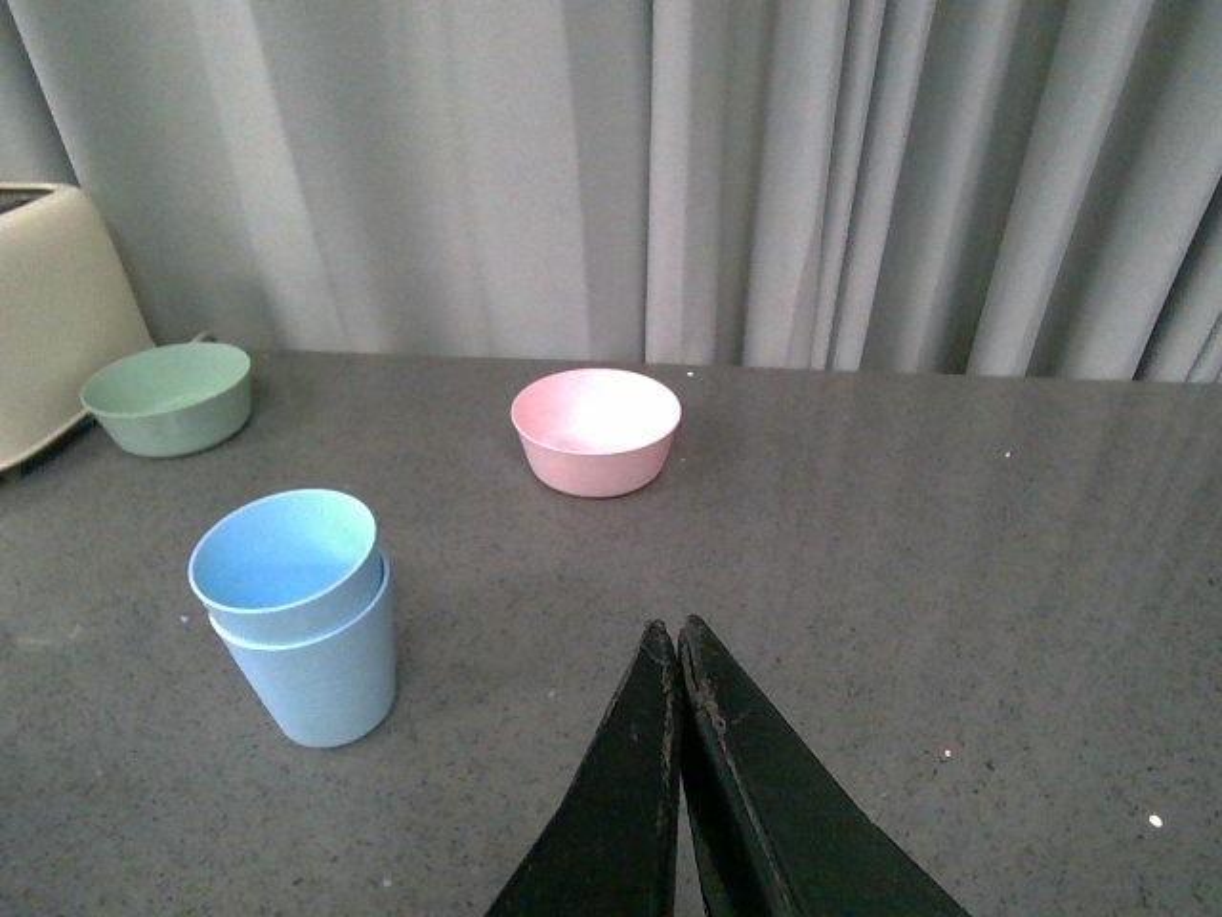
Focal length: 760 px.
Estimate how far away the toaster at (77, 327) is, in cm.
61.8
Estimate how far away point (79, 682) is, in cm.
39.8
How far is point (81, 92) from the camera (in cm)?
62.1
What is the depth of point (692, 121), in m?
0.58
